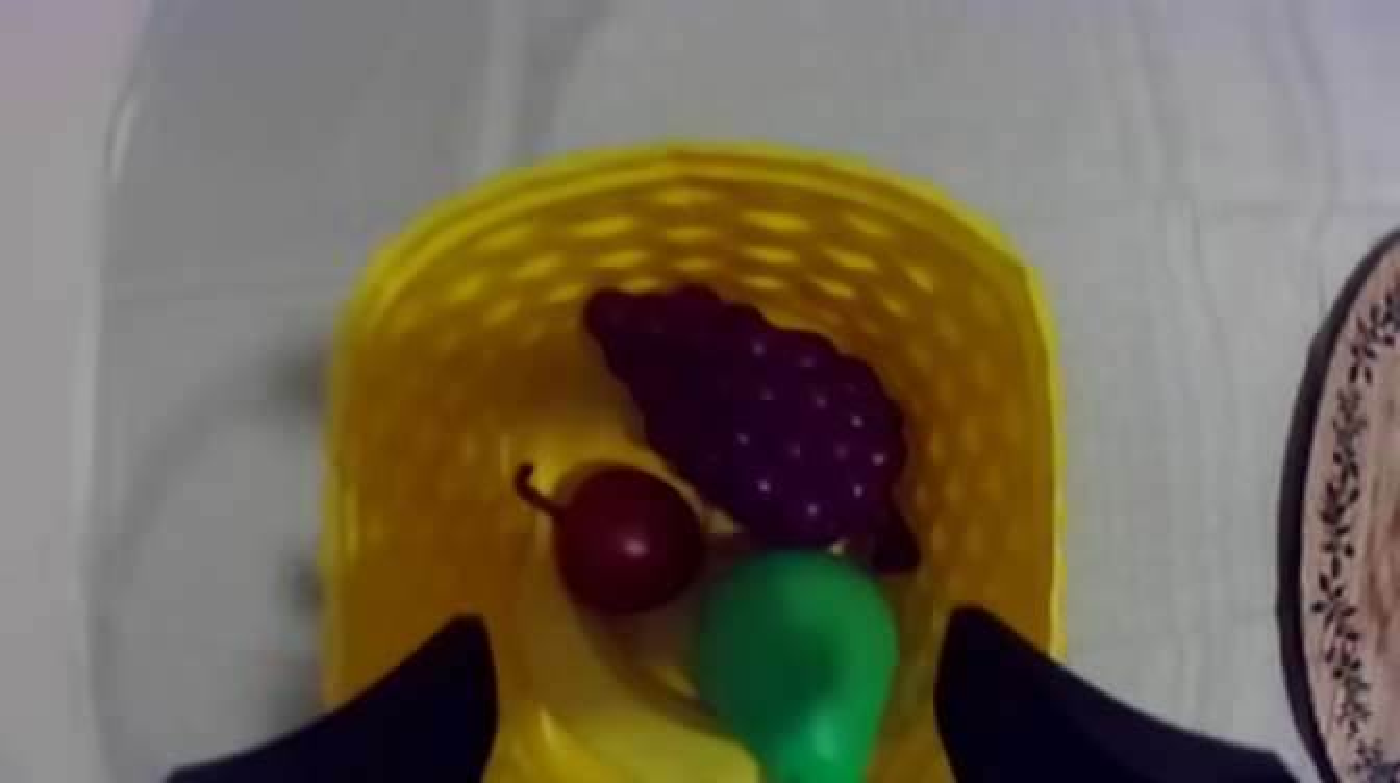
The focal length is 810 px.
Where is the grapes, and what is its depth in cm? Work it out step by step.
Location: (761, 417)
Endpoints: (630, 293), (914, 545)
Apparent size = sqrt((914 - 630)^2 + (545 - 293)^2) = 380 px
Physical size ≈ 13.0 cm
Distance = focal length * physical size / apparent size = 810 * 13.0 / 380 = 27.7 cm
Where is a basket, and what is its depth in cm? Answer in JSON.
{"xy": [396, 334], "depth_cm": 22.3}
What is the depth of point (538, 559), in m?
0.294
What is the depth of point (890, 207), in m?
0.207
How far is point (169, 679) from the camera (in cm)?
32.3
